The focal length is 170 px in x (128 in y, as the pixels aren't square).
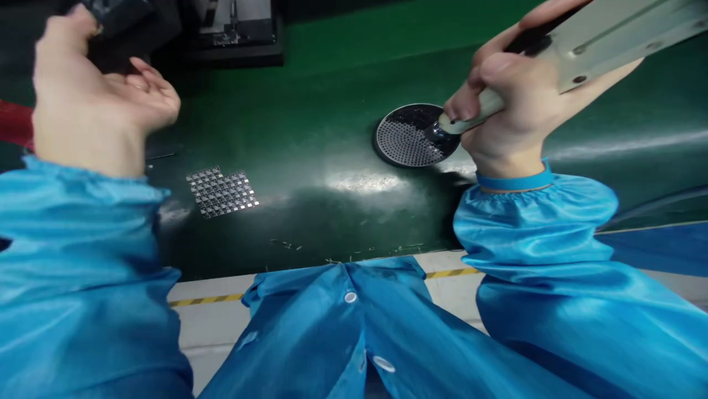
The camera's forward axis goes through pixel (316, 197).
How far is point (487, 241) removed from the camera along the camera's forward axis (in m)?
0.204

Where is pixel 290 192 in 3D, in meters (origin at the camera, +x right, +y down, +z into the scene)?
(-0.042, -0.010, 0.275)

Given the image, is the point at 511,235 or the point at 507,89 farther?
the point at 511,235

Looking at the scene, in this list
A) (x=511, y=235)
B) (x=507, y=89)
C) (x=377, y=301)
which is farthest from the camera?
(x=377, y=301)

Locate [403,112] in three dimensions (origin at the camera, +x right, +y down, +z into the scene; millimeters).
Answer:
(126, -161, 249)

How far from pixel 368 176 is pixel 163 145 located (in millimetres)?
341

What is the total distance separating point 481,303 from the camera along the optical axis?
0.245m

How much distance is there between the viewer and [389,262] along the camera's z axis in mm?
412

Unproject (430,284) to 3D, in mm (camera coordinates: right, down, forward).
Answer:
(674, 686, 1024)

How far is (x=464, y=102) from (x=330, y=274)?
368 millimetres

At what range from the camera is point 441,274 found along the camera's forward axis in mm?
1020

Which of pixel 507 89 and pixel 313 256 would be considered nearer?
pixel 507 89

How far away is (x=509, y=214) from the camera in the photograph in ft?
0.630

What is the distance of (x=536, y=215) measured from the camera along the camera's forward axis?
0.557 feet

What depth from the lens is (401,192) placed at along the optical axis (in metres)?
0.264

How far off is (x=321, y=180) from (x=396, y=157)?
0.118 metres

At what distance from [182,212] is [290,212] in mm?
181

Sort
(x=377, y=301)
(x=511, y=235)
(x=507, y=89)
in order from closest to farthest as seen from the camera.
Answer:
1. (x=507, y=89)
2. (x=511, y=235)
3. (x=377, y=301)

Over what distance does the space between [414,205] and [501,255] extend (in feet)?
0.378

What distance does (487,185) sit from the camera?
19.3 cm

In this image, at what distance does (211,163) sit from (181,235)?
6.43 inches

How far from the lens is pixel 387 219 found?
0.266m
